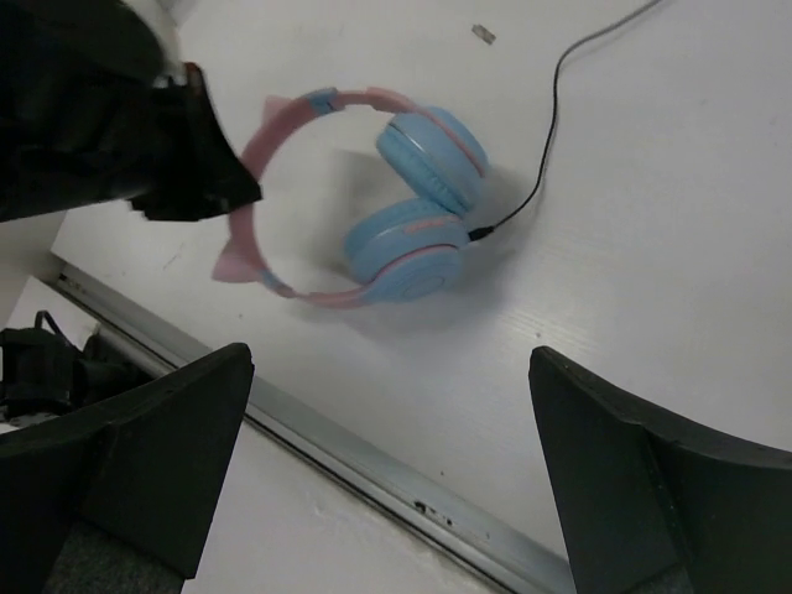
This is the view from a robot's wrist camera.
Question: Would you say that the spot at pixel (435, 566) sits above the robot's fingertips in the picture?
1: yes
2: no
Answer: 2

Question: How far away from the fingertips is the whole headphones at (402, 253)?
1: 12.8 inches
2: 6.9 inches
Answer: 2

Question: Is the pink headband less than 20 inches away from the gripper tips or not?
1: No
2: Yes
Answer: 2

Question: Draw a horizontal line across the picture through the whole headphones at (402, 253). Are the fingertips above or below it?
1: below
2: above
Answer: 1

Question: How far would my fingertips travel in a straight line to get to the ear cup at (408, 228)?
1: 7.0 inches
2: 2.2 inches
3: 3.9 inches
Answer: 1

